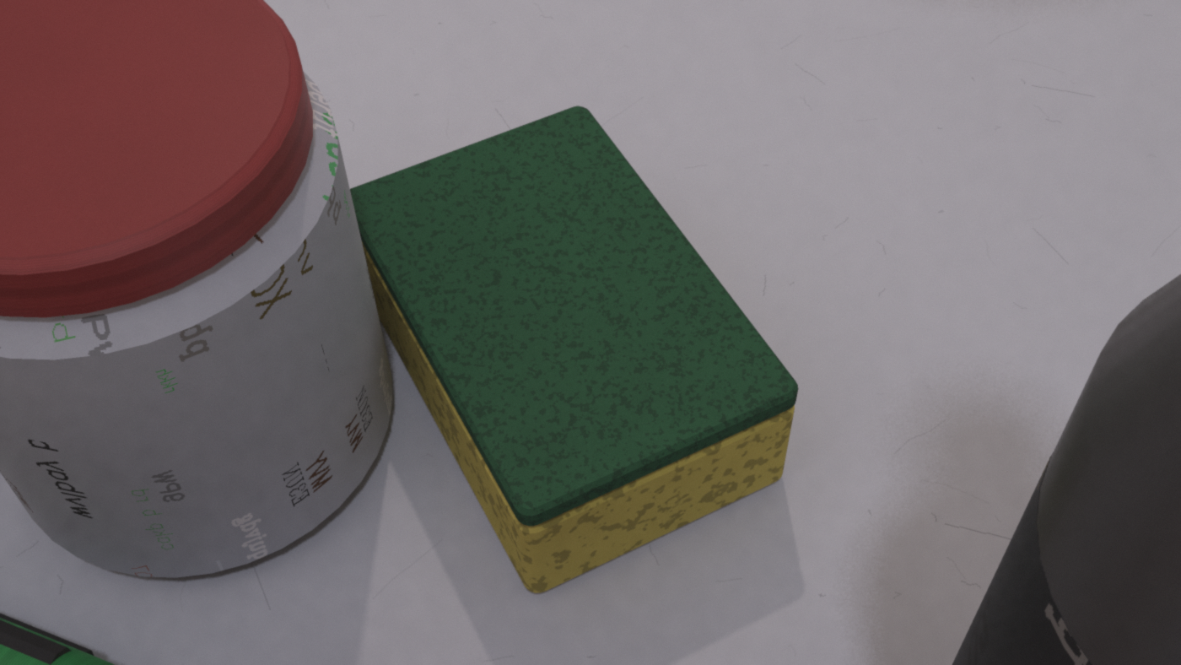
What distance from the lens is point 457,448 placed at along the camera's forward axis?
30.2 cm

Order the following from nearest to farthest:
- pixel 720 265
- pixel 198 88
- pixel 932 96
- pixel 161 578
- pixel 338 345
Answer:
pixel 198 88, pixel 338 345, pixel 161 578, pixel 720 265, pixel 932 96

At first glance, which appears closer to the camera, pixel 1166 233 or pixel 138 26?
pixel 138 26

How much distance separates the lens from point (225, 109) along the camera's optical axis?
23.5 centimetres

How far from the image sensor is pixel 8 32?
0.817ft

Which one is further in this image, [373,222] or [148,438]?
[373,222]

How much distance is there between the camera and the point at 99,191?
0.223m

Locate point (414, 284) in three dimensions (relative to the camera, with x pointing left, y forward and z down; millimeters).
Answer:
(39, 300, -11)

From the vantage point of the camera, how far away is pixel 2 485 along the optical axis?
1.021 feet

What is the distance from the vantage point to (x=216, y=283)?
9.16 inches

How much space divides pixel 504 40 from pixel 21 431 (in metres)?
0.206

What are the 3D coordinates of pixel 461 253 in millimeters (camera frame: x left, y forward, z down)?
(30, 305, -18)

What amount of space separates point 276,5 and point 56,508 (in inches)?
7.87

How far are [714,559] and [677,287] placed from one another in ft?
0.200

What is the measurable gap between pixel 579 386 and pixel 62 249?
10.9cm

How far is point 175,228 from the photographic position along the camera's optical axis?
0.220 meters

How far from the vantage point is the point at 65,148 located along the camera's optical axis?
230 millimetres

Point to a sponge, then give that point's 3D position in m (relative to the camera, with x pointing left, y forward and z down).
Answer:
[570, 344], at (0.004, 0.289, 0.003)
